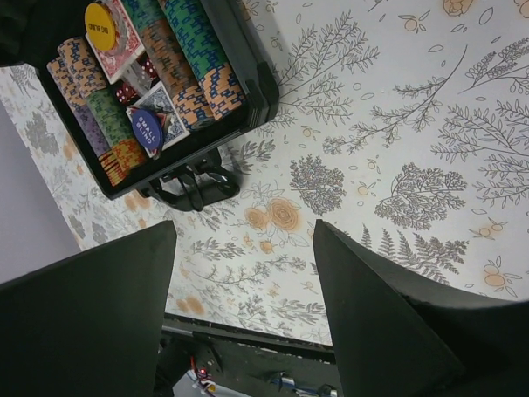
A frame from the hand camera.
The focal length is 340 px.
Prompt: How much more forward travel do the fingers need to be level with the case at <24, 17> in mm? Just the number.
Response: 321

Prompt: What's the approach distance from the fingertips to the yellow button at <99, 21> in mm? Just the number.
Response: 288

Prompt: how far sideways is the case at <24, 17> from the tool tip
Report lengths in mm.
Response: 252 to the left

Prompt: how much to nudge the hand left or right for the yellow button at <99, 21>
Report lengths in mm.
Response: 153 to the left

